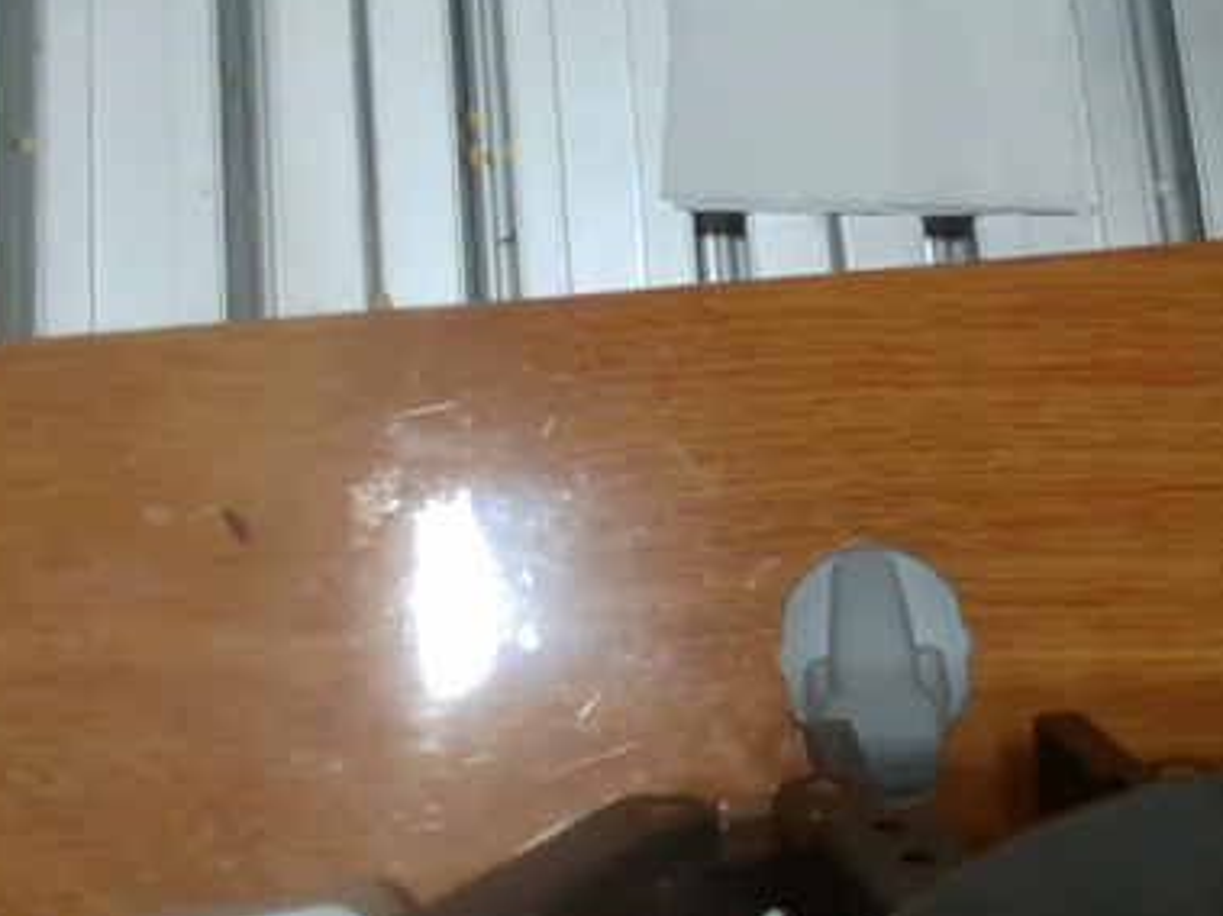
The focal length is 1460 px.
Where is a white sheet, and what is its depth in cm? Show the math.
Pixel: (876, 75)
Opposite edges: (672, 20), (1069, 20)
Apparent span = 1069 - 672 = 397 px
True span: about 8.0 cm
Depth = focal length * true span / apparent span = 1460 * 8.0 / 397 = 29.4 cm
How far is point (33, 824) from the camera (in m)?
0.259
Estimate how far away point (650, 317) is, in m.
0.279
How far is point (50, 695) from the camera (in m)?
0.263
